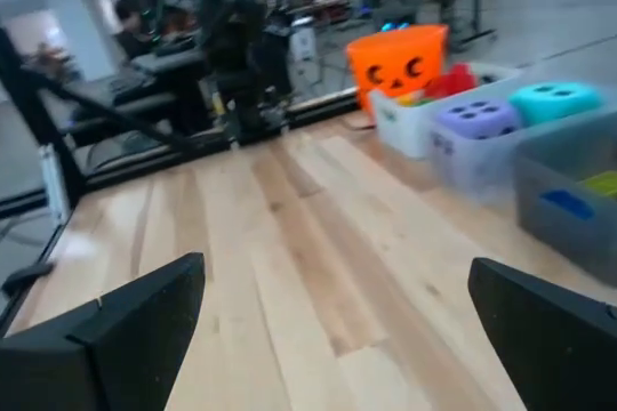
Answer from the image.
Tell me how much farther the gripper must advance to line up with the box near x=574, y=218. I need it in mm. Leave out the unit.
178
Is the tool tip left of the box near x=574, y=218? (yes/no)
yes
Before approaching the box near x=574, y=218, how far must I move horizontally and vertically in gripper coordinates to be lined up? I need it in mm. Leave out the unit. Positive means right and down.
(205, 57)
